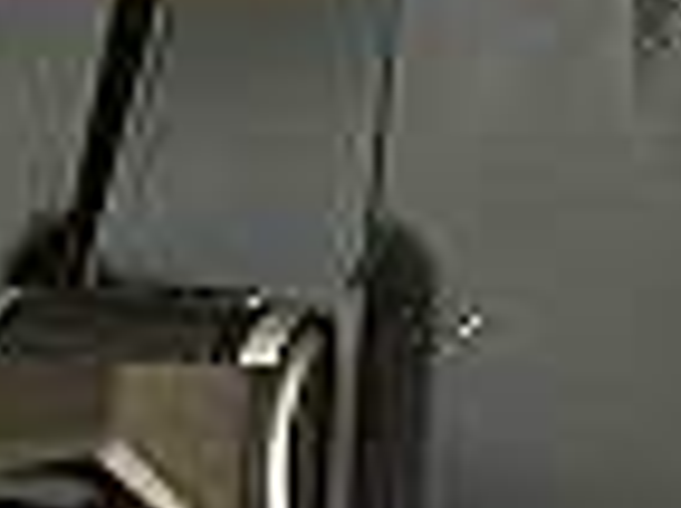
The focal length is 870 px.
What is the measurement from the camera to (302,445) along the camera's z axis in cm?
36.7

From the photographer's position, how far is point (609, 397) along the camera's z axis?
1.335 feet

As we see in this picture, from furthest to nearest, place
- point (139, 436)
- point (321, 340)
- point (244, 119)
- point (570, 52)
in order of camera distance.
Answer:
point (244, 119) → point (570, 52) → point (321, 340) → point (139, 436)

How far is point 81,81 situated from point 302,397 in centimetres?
28.4

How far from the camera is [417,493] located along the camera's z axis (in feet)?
1.352

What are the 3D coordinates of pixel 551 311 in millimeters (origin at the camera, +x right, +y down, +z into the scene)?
(99, 27, 420)

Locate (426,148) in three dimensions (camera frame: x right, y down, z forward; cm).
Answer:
(4.4, -5.5, 45.2)

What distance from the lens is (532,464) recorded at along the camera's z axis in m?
0.407

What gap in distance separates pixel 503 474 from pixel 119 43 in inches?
13.93

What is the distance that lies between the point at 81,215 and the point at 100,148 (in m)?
0.046

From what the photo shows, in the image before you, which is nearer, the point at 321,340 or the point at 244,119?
the point at 321,340

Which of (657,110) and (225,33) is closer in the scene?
(657,110)

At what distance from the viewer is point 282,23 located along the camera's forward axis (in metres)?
0.552

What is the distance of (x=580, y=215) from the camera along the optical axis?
0.426 meters

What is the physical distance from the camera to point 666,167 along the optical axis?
0.421 meters

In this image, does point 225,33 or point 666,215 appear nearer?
point 666,215

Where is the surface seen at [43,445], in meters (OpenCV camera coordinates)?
(-0.085, 0.055, 0.248)

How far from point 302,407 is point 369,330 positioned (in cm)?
7.4

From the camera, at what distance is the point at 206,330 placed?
378mm

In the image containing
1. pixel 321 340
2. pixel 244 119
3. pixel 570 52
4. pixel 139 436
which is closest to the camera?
pixel 139 436

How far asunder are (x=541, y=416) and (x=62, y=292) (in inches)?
9.25

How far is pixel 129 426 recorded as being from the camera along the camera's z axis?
0.944ft

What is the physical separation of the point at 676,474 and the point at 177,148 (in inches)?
13.15
